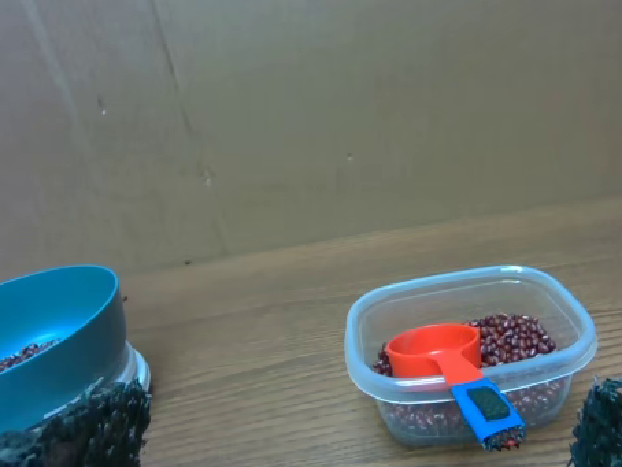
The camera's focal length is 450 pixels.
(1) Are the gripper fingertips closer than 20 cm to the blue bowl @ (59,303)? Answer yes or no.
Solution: No
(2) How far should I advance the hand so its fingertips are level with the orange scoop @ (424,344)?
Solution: 203 mm
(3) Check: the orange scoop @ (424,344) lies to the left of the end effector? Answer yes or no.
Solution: No
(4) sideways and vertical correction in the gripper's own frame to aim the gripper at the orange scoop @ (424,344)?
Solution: Right 41 mm and down 137 mm
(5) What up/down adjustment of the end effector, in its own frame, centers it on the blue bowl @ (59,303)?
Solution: Down 149 mm
